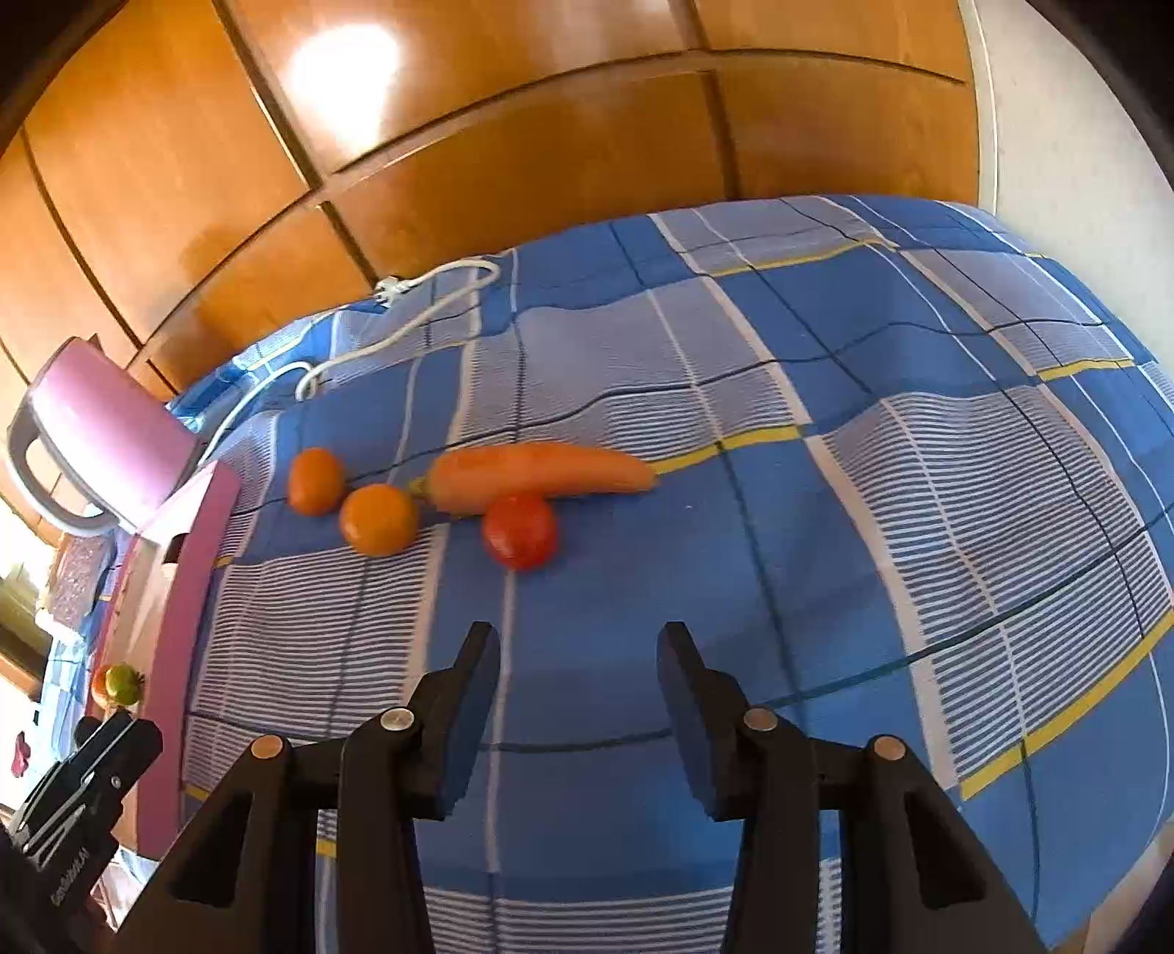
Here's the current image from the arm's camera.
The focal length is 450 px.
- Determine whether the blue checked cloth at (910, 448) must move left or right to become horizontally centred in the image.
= left
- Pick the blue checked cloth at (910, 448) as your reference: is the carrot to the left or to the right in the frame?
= left
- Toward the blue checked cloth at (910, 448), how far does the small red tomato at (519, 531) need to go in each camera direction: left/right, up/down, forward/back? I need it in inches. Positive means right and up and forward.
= [6.2, 1.3, -0.7]
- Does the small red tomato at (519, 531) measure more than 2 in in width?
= Nope
